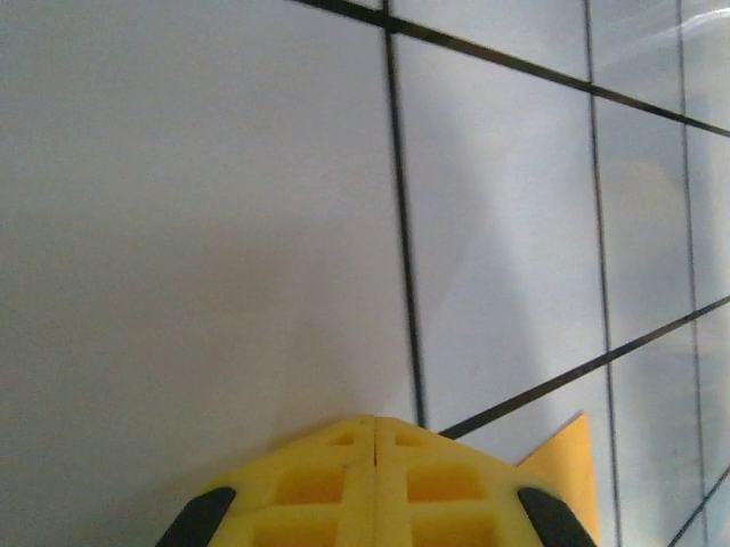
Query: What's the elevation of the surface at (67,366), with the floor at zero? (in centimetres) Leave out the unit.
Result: 0.0
